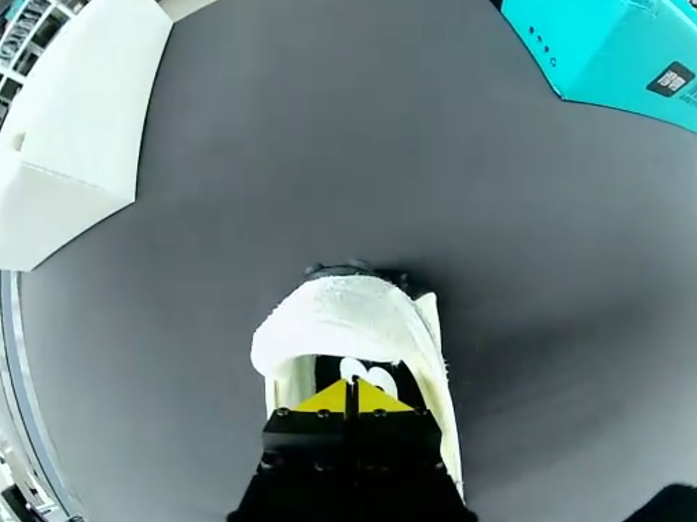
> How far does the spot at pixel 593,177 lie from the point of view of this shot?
0.166 metres
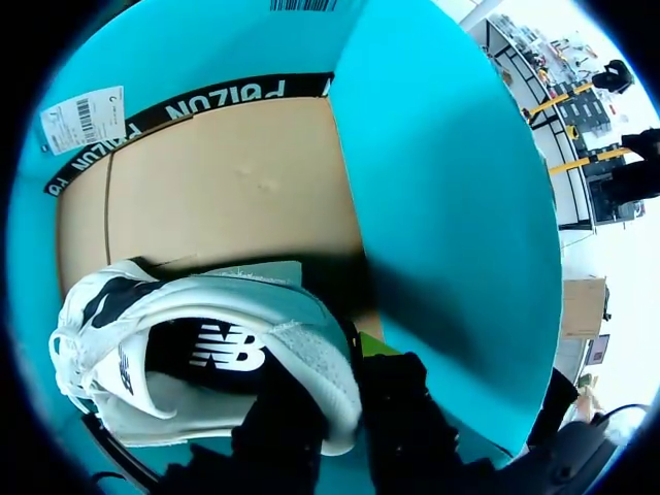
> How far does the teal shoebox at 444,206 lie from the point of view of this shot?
0.085 metres
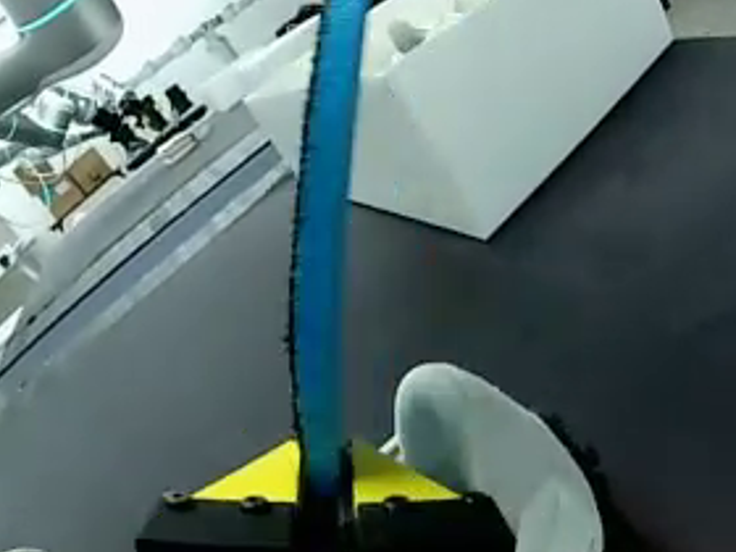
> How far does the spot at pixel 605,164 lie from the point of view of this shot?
0.374 metres
